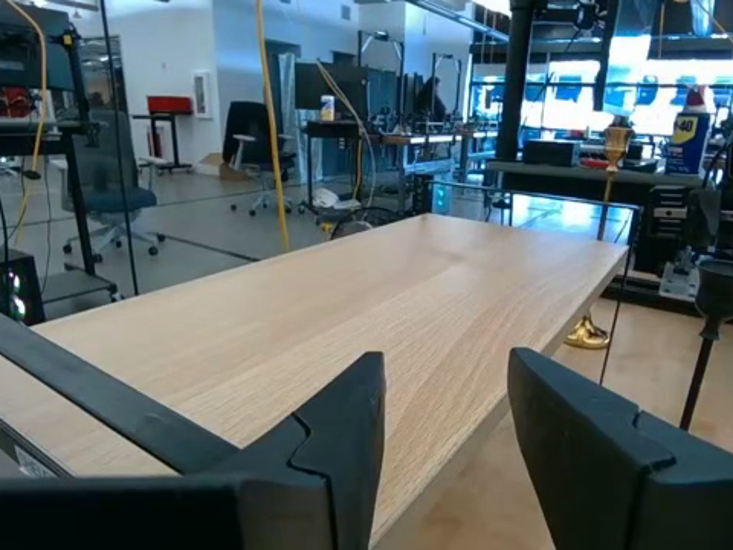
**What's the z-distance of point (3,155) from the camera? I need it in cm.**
228.2 cm

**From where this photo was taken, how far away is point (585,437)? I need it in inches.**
2.7 in

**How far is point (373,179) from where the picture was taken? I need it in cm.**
458.5 cm

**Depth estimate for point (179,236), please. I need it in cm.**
402.5 cm

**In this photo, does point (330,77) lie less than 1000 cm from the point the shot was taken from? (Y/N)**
Y

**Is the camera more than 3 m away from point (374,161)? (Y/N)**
Y

